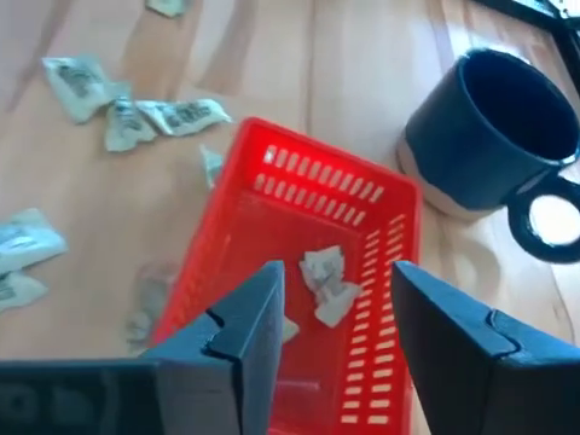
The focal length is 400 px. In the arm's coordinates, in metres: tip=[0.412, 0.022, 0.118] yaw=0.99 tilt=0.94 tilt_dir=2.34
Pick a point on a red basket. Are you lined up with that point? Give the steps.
Red basket: pixel (305, 198)
Spot straight below the gripper: (263, 367)
Error right in the picture ≈ 0.018 m
Error up in the picture ≈ 0.102 m
Picture right, in the arm's axes = (cos(yaw), sin(yaw)) = (cos(0.99), sin(0.99)) = (0.549, 0.836)
Picture up, in the arm's axes = (-sin(yaw), cos(yaw)) = (-0.836, 0.549)
Move = error right × picture right + error up × picture up = 0.018 × (0.549, 0.836) + 0.102 × (-0.836, 0.549) = (-0.075, 0.071) m
Target = tip + move = (0.412, 0.022) + (-0.075, 0.071) = (0.337, 0.093) m
Distance to move = √((-0.075)² + 0.071²) = 0.103 m
Lined up (within 0.02 m)? 0.103 ≥ 0.02, so no
